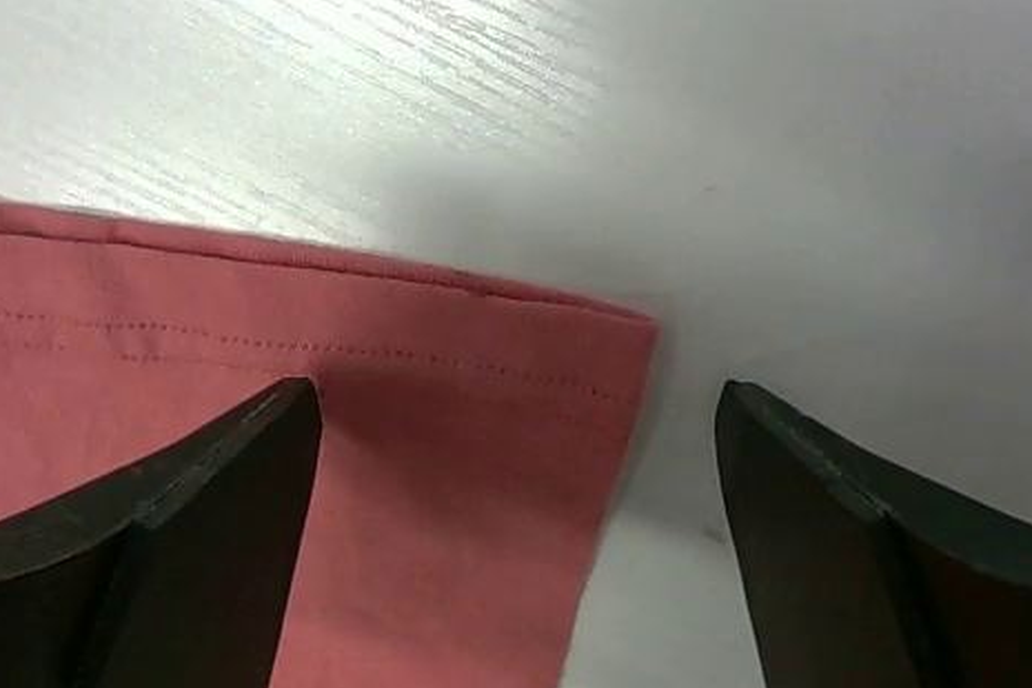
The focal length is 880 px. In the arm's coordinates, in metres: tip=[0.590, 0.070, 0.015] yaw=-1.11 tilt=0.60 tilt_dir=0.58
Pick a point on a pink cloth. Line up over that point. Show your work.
Pink cloth: at (5, 351)
Where the gripper would land: (516, 389)
Gap right in the picture ≈ -0.097 m
Gap up in the picture ≈ 0.003 m
Picture right, in the arm's axes = (cos(yaw), sin(yaw)) = (cos(-1.11), sin(-1.11)) = (0.445, -0.896)
Picture up, in the arm's axes = (-sin(yaw), cos(yaw)) = (0.896, 0.445)
Move = gap right × picture right + gap up × picture up = -0.097 × (0.445, -0.896) + 0.003 × (0.896, 0.445) = (-0.040, 0.088) m
Target = tip + move = (0.590, 0.070) + (-0.040, 0.088) = (0.550, 0.158) m
Distance to move = √((-0.040)² + 0.088²) = 0.097 m
Lined up already (within 0.02 m)? 0.097 ≥ 0.02, so no
